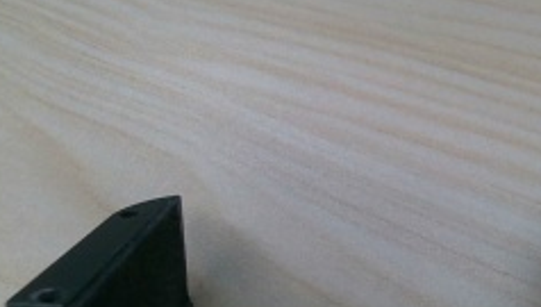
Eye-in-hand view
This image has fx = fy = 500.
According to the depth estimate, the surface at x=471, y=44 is 12.7 centimeters from the camera.
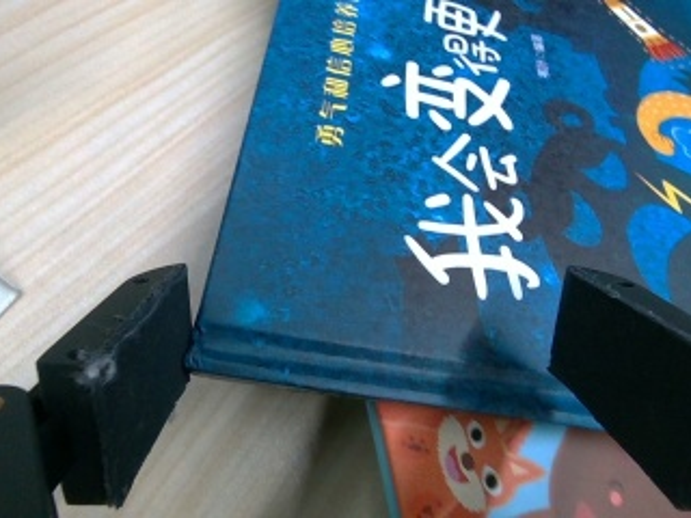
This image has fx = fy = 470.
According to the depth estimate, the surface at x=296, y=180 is 10.4 centimeters from the camera.
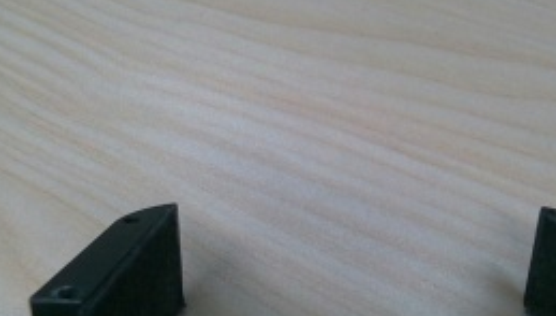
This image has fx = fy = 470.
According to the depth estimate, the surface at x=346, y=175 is 11.4 centimeters from the camera.
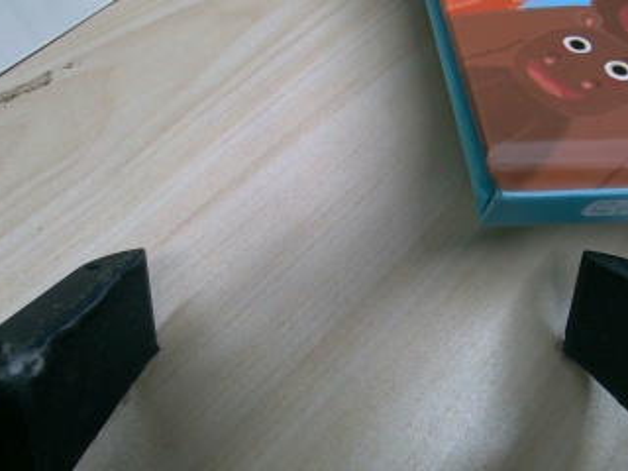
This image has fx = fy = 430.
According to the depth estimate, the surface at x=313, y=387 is 9.3 centimeters from the camera.
